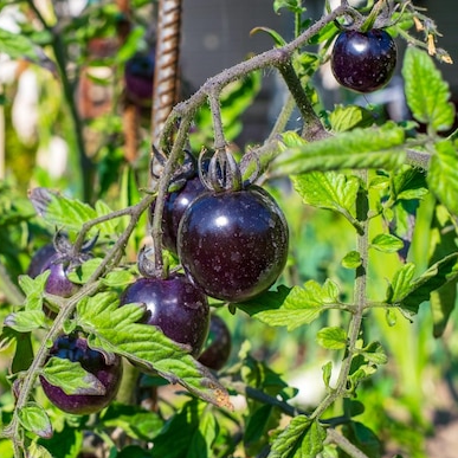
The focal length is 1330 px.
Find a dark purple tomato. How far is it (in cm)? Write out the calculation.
Position in the image: (233, 243)
Endpoints: (208, 295), (260, 188)
Span in pixels = sqrt((260 - 208)^2 + (295 - 188)^2) = 119 px
Real span: about 4.7 cm
Distance from the camera = focal length * real span / span in pixels = 1330 * 4.7 / 119 = 52.5 cm
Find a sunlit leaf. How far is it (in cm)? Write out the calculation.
Position in the image: (346, 152)
Endpoints: (272, 163), (404, 142)
Span in pixels = sqrt((404 - 272)^2 + (163 - 142)^2) = 134 px
Real span: about 4.5 cm
Distance from the camera = focal length * real span / span in pixels = 1330 * 4.5 / 134 = 44.7 cm
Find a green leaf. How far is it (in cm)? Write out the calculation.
Position in the image: (146, 346)
Endpoints: (79, 302), (230, 402)
Span in pixels = sqrt((230 - 79)^2 + (402 - 302)^2) = 181 px
Real span: about 7.3 cm
Distance from the camera = focal length * real span / span in pixels = 1330 * 7.3 / 181 = 53.6 cm
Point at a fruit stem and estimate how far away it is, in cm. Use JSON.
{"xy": [59, 329], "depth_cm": 55.8}
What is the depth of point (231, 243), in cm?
52.3
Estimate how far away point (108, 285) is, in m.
0.57
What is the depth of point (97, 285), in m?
0.56
